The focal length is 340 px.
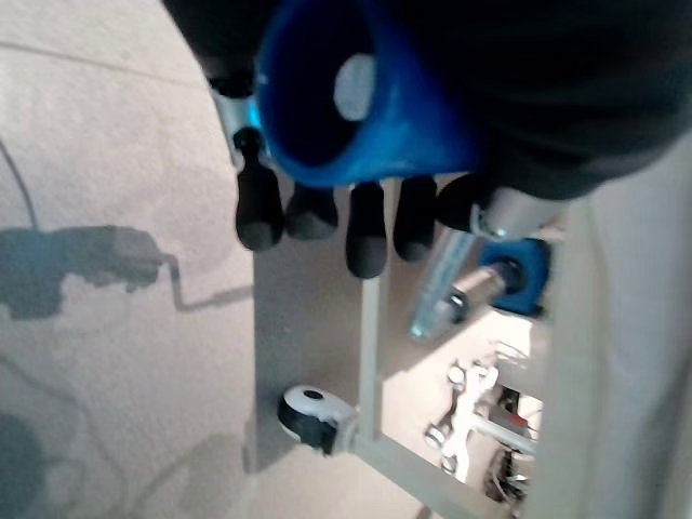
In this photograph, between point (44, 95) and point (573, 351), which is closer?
point (573, 351)

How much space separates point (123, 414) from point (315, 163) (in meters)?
0.525

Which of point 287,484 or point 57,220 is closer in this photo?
point 57,220

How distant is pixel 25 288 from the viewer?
359 mm

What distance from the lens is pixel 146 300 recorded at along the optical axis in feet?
1.487

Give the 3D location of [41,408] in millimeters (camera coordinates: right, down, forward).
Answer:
(-358, 149, 386)

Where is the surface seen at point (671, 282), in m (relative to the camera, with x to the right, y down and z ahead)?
(0.191, 0.003, 0.205)

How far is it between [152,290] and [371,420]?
1.244 feet

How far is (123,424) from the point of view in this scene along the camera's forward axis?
17.88 inches

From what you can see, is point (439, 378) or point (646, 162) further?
point (439, 378)

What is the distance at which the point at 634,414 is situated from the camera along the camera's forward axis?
0.217 m

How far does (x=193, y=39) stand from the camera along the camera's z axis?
80mm

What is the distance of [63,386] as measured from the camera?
0.399 meters

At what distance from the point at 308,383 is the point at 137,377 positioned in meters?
0.323

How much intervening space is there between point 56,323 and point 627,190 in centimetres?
54.6

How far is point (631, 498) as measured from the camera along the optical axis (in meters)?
0.219

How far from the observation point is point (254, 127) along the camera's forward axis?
0.363 ft

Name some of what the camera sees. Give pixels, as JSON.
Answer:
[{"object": "caster wheel", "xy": [313, 417]}, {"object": "blue grip", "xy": [346, 103]}]
